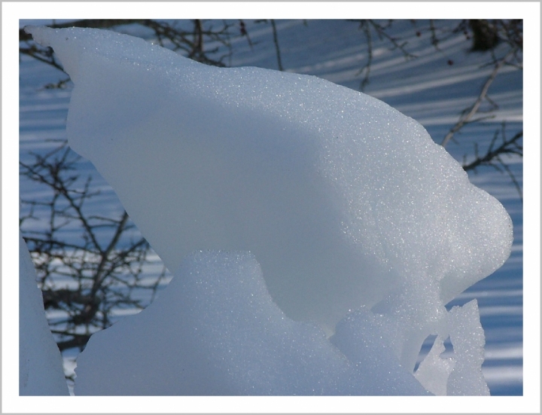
How far off is the ice chunk at pixel [286, 200] from whoever took this picture? Answer: Depth: 100.0 centimeters.
